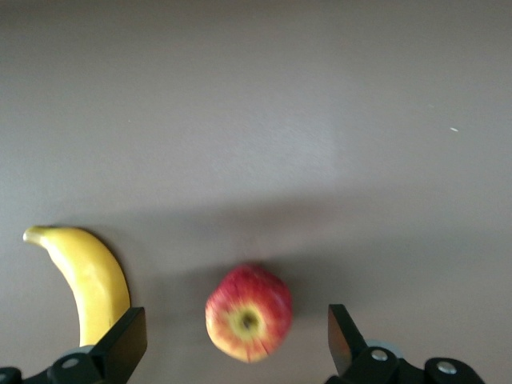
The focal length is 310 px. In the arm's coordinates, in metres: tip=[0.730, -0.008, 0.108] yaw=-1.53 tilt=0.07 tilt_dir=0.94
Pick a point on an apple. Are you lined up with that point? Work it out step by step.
Apple: pixel (249, 313)
Going straight down, the gripper lands at: (254, 257)
Error right in the picture ≈ -0.001 m
Error up in the picture ≈ -0.031 m
Picture right, in the arm's axes = (cos(yaw), sin(yaw)) = (cos(-1.53), sin(-1.53)) = (0.041, -0.999)
Picture up, in the arm's axes = (-sin(yaw), cos(yaw)) = (0.999, 0.041)
Move = error right · picture right + error up · picture up = -0.001 · (0.041, -0.999) + (-0.031) · (0.999, 0.041) = (-0.031, 0.000) m
Target = tip + move = (0.730, -0.008) + (-0.031, 0.000) = (0.699, -0.008) m
Length of the move = √((-0.031)² + 0.000²) = 0.031 m
Lined up (within 0.02 m)? 0.031 ≥ 0.02, so no
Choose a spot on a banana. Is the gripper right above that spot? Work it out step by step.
Banana: pixel (90, 281)
Going straight down, the gripper lands at: (254, 257)
Error right in the picture ≈ -0.141 m
Error up in the picture ≈ -0.013 m
Picture right, in the arm's axes = (cos(yaw), sin(yaw)) = (cos(-1.53), sin(-1.53)) = (0.041, -0.999)
Picture up, in the arm's axes = (-sin(yaw), cos(yaw)) = (0.999, 0.041)
Move = error right · picture right + error up · picture up = -0.141 · (0.041, -0.999) + (-0.013) · (0.999, 0.041) = (-0.019, 0.140) m
Target = tip + move = (0.730, -0.008) + (-0.019, 0.140) = (0.711, 0.132) m
Length of the move = √((-0.019)² + 0.140²) = 0.141 m
Lined up (within 0.02 m)? 0.141 ≥ 0.02, so no
